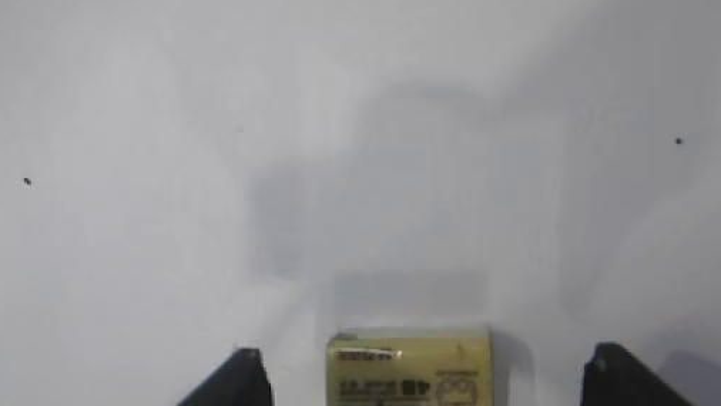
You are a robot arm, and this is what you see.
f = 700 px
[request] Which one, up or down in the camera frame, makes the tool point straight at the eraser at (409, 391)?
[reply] down
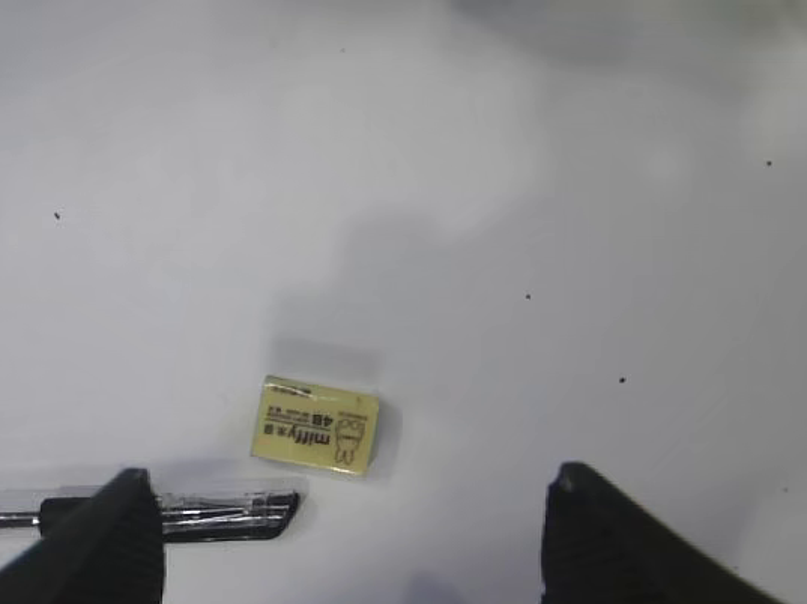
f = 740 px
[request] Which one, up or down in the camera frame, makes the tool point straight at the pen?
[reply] down
